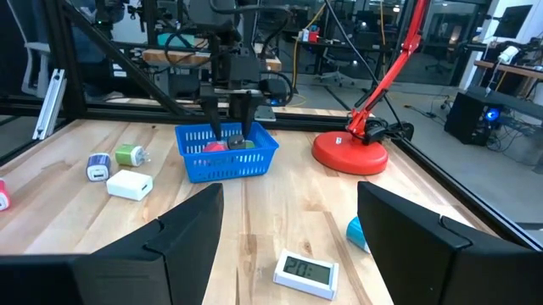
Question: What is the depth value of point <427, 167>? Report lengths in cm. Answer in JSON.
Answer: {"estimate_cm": 53.7}

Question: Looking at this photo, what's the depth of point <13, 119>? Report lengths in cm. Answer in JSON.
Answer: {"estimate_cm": 60.2}

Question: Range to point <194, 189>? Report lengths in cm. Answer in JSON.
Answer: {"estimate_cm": 41.6}

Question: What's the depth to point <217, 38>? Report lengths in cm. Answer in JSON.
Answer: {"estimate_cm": 40.8}

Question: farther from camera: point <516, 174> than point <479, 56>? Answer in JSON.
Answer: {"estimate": false}

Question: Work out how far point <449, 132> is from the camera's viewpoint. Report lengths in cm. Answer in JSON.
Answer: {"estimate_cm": 314.7}

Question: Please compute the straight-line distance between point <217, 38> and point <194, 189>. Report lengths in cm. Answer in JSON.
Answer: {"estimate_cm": 22.8}

